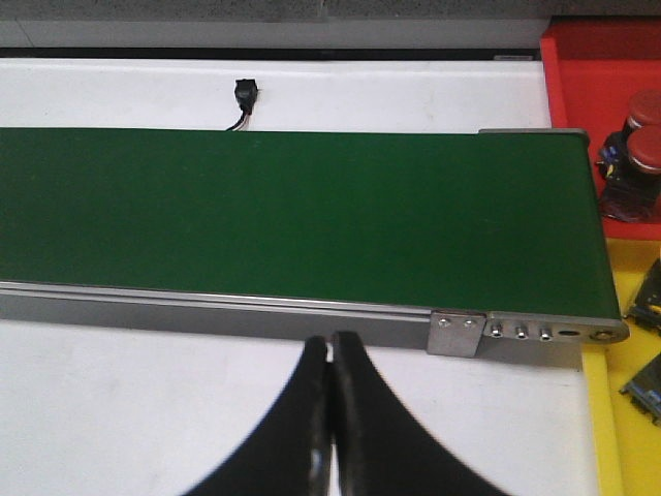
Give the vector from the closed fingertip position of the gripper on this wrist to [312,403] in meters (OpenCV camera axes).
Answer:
(-0.005, -0.005, -0.033)

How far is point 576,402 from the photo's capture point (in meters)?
0.342

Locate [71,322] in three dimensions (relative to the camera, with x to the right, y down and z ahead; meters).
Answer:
(-0.204, 0.069, 0.408)

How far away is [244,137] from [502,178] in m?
0.201

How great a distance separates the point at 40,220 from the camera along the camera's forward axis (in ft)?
1.271

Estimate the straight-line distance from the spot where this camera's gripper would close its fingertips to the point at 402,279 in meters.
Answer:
0.216

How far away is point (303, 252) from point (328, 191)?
0.054 metres

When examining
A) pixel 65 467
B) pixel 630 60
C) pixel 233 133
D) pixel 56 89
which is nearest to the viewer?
pixel 65 467

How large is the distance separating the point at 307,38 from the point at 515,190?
0.304 meters

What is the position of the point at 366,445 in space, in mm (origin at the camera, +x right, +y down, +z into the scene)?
(5, 29, 71)

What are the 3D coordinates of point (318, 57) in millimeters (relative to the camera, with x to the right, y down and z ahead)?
(-10, -198, 565)

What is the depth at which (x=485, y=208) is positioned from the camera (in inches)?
13.79

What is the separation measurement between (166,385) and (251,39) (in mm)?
374

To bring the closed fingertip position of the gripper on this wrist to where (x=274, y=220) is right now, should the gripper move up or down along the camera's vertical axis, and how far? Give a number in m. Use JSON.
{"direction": "up", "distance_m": 0.043}

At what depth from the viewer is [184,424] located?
362 millimetres

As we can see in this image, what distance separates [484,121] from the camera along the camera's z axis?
488 millimetres

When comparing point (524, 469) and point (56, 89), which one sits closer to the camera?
point (524, 469)

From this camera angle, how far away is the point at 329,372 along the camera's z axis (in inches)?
3.69

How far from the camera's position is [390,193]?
36.5 cm

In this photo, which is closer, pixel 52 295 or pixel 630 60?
pixel 52 295

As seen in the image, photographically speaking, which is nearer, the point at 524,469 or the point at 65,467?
the point at 524,469

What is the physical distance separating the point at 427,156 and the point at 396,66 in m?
0.202

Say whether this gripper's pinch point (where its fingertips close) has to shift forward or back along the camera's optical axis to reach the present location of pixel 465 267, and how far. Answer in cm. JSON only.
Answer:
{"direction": "forward", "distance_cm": 21.1}

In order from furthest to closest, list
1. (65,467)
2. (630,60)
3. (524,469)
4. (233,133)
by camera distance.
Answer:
(630,60), (233,133), (65,467), (524,469)

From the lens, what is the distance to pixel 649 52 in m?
0.497

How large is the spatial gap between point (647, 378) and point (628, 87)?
301 mm

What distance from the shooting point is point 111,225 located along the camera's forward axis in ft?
1.239
